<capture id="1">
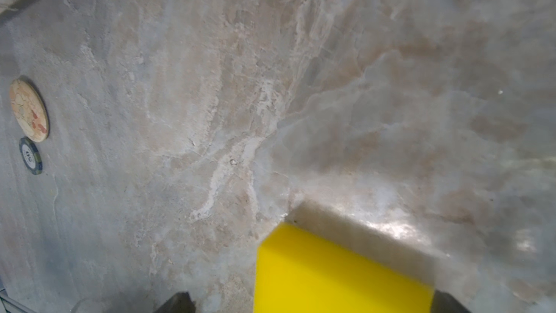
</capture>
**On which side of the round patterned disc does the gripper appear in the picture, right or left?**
right

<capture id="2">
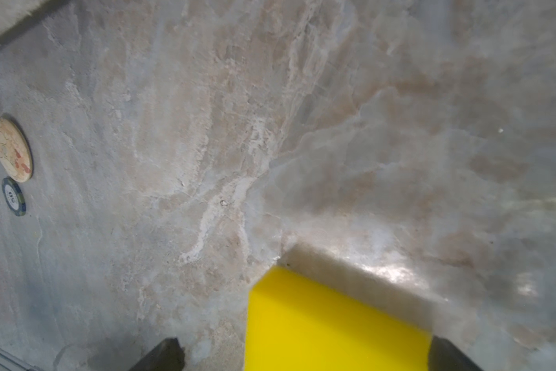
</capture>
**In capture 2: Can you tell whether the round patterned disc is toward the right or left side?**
left

